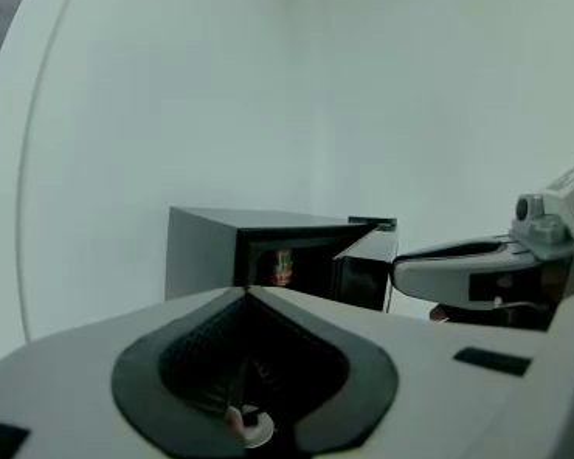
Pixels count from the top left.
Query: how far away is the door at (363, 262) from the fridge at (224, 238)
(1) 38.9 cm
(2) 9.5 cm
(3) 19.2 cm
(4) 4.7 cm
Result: 3
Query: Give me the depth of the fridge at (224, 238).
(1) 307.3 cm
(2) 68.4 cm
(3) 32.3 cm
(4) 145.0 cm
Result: 3
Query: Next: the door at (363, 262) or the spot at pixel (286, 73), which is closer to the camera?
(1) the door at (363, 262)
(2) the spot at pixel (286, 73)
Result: 1
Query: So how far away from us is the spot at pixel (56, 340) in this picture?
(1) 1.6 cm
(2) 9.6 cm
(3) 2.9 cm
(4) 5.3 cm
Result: 4
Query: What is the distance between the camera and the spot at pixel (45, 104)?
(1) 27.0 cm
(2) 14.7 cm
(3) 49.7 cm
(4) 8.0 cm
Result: 1
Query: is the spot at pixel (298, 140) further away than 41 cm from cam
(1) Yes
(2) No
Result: 1
